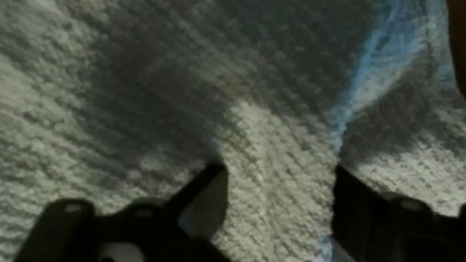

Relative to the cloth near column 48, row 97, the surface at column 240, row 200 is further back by 0.026 m.
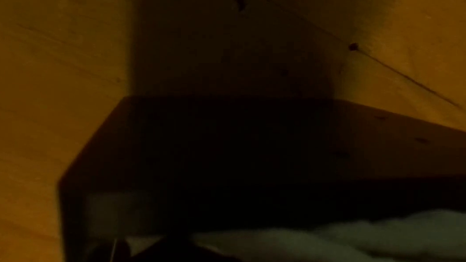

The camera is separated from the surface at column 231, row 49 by 0.197 m.
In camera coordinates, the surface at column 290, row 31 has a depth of 0.200 m.
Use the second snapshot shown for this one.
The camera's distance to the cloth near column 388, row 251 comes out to 0.082 m.
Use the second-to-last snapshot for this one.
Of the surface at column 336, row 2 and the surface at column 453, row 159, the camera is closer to the surface at column 336, row 2.
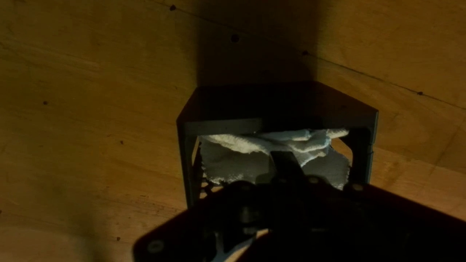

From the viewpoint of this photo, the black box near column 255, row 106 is 0.207 m away.
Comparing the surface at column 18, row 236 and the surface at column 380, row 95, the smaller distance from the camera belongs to the surface at column 380, row 95.
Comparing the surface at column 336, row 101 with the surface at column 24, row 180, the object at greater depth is the surface at column 24, row 180.
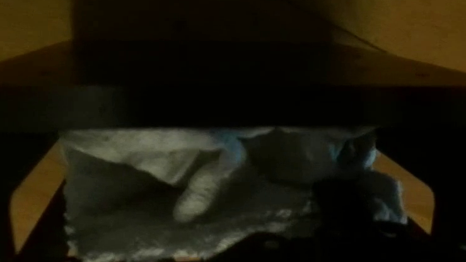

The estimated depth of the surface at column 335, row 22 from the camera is 0.240 m.
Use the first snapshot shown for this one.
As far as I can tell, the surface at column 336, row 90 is 0.150 m from the camera.
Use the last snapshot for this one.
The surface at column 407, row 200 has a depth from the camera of 0.273 m.
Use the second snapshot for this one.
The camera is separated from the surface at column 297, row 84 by 0.208 m.
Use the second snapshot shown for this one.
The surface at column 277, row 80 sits 0.206 m from the camera.
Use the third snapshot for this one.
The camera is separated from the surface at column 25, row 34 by 0.281 m.
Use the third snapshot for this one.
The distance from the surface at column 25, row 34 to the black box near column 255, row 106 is 0.261 m.
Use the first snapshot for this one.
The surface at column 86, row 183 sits 0.146 m from the camera.
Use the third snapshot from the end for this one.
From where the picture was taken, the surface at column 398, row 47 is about 0.212 m away.
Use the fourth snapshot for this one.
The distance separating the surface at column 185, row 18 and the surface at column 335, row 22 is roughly 0.077 m.
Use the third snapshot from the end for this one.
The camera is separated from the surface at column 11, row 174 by 0.196 m.
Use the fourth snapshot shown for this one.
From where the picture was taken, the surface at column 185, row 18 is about 0.232 m away.
